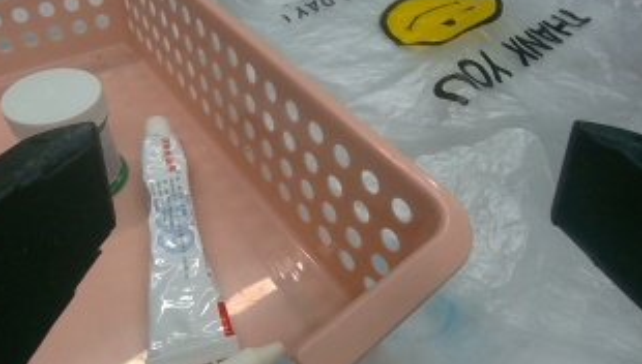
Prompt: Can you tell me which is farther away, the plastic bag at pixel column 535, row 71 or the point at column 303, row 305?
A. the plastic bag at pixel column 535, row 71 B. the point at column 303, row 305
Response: A.

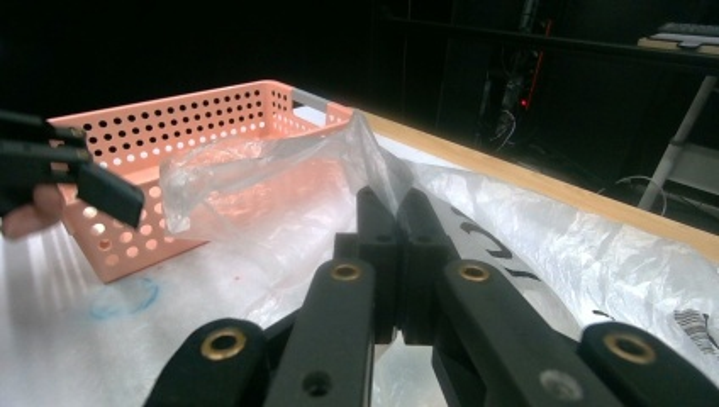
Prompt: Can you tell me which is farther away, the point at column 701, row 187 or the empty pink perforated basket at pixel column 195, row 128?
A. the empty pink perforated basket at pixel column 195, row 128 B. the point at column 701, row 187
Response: B.

